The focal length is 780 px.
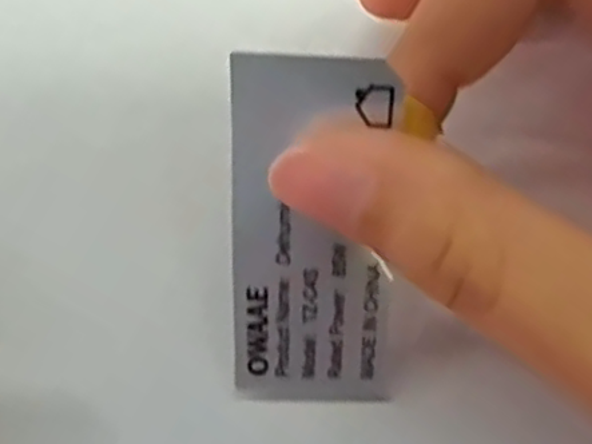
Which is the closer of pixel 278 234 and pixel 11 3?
pixel 278 234

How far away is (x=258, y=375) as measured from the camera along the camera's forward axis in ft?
0.41

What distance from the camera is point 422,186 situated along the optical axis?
9.4 cm

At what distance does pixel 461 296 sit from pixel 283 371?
0.130 ft

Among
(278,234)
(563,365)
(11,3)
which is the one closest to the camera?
(563,365)

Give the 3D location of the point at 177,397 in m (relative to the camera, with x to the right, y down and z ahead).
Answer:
(-0.020, 0.029, 0.131)

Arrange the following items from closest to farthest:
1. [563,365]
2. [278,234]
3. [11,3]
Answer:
[563,365] → [278,234] → [11,3]

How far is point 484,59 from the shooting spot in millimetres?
109

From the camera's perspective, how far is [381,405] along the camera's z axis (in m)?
0.13

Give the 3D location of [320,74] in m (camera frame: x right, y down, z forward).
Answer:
(0.003, -0.020, 0.103)

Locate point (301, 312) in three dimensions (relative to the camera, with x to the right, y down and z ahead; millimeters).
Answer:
(1, 14, 118)

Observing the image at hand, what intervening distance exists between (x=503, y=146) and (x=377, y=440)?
53 millimetres

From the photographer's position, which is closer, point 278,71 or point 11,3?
point 278,71

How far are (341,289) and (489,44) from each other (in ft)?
0.13

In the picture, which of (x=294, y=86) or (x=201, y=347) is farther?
(x=201, y=347)

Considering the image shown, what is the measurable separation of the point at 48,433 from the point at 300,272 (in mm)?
50

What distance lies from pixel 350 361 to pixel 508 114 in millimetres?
49

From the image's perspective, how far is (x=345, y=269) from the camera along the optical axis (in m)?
0.12

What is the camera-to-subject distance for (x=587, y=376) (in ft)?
0.29

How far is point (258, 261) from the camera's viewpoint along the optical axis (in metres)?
0.12

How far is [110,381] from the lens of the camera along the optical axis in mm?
127

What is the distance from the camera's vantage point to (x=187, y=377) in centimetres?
13.1
